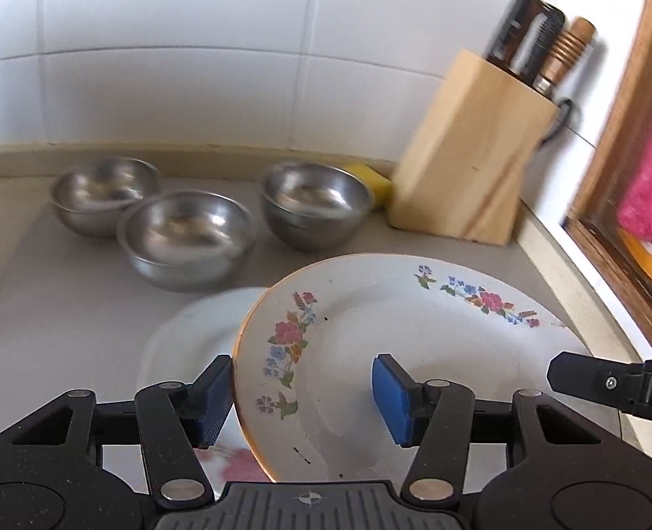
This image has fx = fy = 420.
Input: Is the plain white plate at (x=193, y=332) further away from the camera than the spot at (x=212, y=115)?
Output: No
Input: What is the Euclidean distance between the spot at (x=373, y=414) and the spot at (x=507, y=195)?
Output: Approximately 15.0 in.
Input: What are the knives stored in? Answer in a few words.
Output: In a wooden block
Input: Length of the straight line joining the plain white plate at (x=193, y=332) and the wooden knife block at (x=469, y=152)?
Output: Just about 12.9 in.
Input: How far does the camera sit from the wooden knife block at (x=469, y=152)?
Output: I'd say 16.6 in.
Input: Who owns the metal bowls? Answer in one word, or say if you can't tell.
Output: Unknown; the photo can't tell me who owns them.
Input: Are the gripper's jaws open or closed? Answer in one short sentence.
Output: The gripper's jaws are open.
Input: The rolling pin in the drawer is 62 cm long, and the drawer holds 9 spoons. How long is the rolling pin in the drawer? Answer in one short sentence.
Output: The rolling pin is 62 cm long.
